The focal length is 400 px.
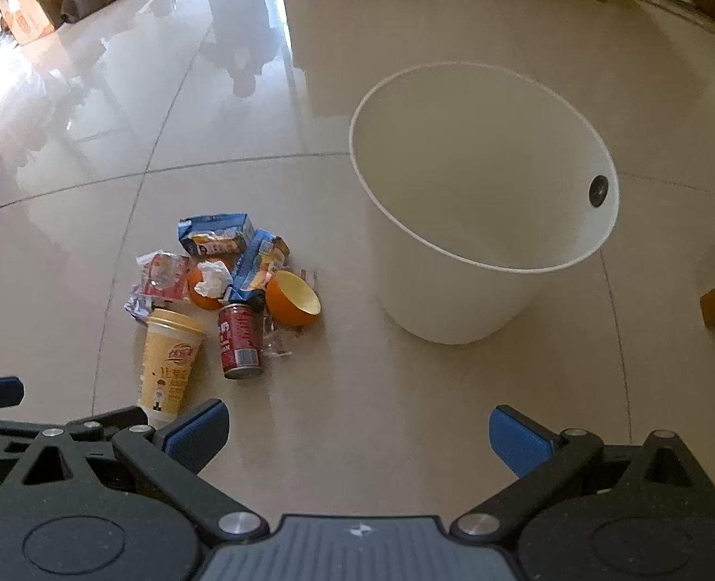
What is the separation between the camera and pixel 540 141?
371 millimetres

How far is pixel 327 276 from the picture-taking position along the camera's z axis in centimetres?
54.2

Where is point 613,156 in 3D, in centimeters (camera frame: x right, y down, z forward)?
(45.6, -25.0, 58.3)

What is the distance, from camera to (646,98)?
0.652 metres

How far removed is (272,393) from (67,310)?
39.4 centimetres

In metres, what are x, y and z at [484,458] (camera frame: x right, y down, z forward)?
(0.159, 0.208, 0.446)

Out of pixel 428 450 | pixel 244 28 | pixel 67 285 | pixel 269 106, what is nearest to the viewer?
pixel 428 450

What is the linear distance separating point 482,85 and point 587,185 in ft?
0.481

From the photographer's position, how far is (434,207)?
509 millimetres

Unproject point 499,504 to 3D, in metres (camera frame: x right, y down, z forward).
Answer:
(0.025, 0.037, 0.059)

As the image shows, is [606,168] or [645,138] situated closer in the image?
[606,168]

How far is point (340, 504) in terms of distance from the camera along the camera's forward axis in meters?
0.442

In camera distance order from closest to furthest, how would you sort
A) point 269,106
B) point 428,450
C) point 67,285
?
point 428,450 → point 67,285 → point 269,106

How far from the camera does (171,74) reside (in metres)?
0.741

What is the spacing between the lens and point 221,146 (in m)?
0.639

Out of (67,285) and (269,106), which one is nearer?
(67,285)

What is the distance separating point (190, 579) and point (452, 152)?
46.3 centimetres

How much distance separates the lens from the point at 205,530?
0.173ft

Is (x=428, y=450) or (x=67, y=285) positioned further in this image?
(x=67, y=285)

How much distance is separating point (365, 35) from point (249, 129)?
1.166 ft

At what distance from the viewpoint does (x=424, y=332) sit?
0.465m

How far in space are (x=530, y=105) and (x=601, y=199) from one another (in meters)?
0.122

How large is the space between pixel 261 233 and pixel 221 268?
0.248 feet
